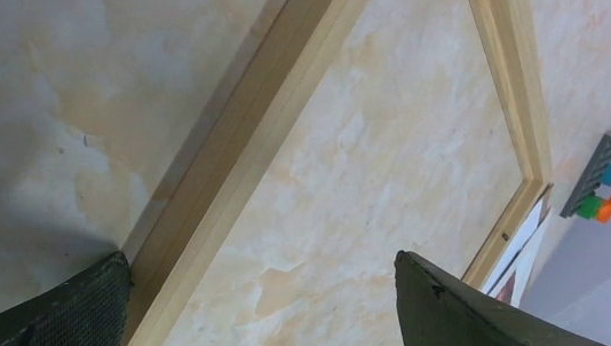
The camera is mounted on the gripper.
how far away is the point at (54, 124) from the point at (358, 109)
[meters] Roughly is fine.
0.13 m

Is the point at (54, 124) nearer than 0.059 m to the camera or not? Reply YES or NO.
NO

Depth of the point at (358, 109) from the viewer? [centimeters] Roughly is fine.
21 cm

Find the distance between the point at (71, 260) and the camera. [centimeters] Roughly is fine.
13 cm

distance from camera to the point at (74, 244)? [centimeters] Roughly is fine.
13 cm

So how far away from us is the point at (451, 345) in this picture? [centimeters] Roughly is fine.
10 cm

